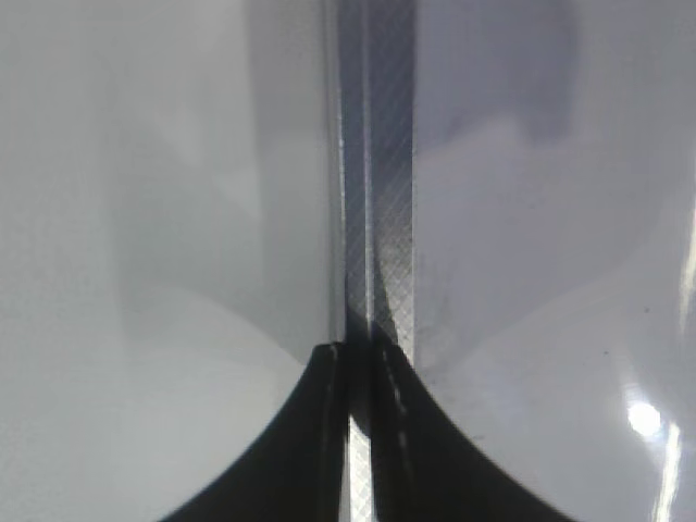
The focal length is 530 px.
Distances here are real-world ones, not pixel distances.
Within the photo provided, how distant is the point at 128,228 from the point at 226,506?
6.2 centimetres

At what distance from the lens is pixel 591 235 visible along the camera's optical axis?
12.6cm

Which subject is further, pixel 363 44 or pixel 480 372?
pixel 480 372

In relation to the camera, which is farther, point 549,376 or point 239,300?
point 549,376

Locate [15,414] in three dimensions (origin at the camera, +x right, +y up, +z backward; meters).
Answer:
(-0.069, -0.036, -0.112)

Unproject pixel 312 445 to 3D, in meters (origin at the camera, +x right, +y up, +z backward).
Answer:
(-0.005, -0.029, -0.078)

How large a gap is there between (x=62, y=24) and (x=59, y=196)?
3.1 cm

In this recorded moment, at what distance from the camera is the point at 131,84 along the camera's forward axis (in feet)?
0.327

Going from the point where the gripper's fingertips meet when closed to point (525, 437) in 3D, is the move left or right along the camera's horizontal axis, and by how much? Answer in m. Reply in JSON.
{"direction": "right", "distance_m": 0.043}

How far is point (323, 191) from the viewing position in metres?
0.112

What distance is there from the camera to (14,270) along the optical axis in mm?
104

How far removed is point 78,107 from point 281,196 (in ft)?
0.132

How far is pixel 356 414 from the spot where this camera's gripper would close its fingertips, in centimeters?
0.7

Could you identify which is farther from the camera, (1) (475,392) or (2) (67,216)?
(1) (475,392)

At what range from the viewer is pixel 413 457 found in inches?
2.94

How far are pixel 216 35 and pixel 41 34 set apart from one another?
30 mm

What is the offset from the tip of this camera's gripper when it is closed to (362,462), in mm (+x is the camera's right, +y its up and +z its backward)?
(1, -19, -5)

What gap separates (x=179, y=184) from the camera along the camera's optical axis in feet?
0.346

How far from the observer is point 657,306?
0.133m

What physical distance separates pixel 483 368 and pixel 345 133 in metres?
0.066

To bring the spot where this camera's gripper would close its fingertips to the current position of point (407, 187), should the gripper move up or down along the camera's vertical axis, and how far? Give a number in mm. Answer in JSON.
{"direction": "up", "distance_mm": 44}

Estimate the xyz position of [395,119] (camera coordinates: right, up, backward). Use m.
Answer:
(0.010, 0.026, -0.112)

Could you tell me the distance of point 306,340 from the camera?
118 millimetres

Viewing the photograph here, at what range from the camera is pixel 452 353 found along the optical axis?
5.02 inches

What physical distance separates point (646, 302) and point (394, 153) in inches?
2.93
